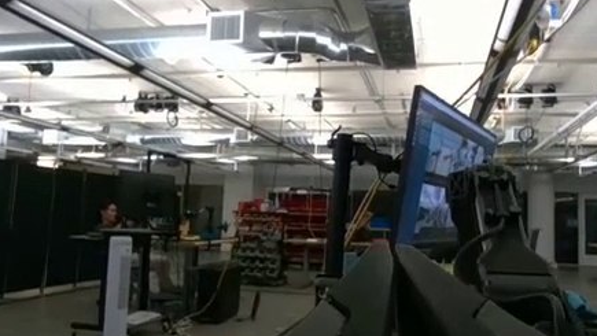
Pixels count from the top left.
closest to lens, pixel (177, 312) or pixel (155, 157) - pixel (177, 312)
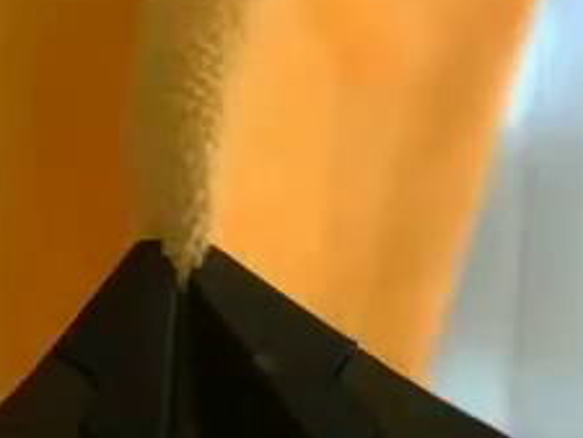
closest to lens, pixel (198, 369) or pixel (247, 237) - pixel (198, 369)
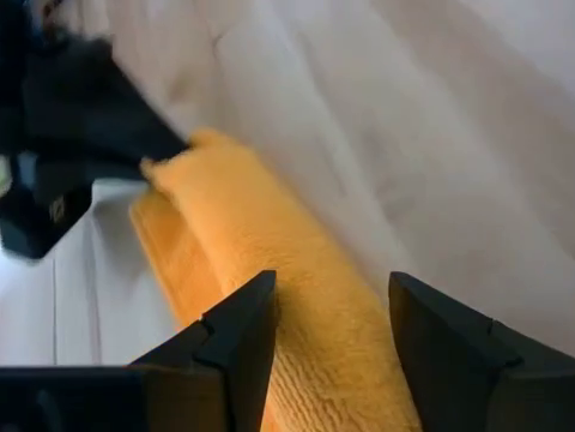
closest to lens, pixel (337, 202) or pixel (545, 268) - pixel (545, 268)
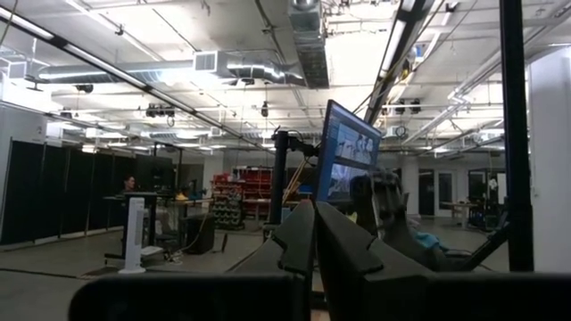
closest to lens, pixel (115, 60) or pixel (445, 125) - pixel (115, 60)
